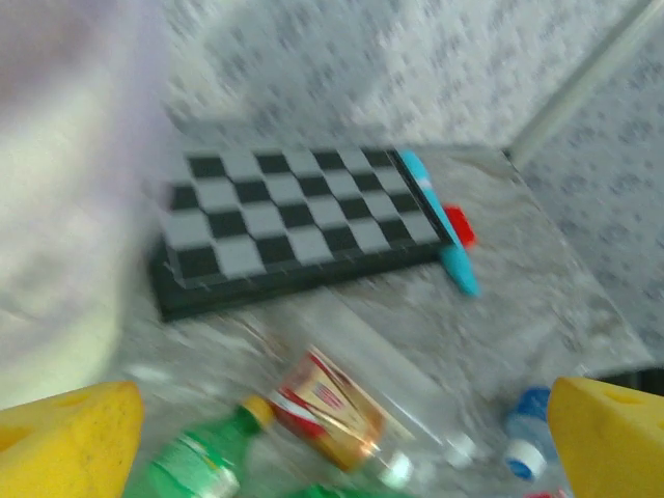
The blue label at (533,402), relative to the gripper: left side or right side?
Right
What's the approach distance from the fingertips to the chessboard at (259,225) in centimetres? A rough figure will do.
33cm
Compute the distance along the gripper's forward axis from the finger tips to the blue label at (533,402). Give it in centimetres. A rough figure will do.
24cm
Left or right: which way must the jaws travel to line up with the chessboard at (259,225)?
Left
Tell me the up/down offset of the blue label at (533,402) relative to the end effector's line of sight in the wrist image. Give it in centimetres. A rough figure will do.
Down by 25cm
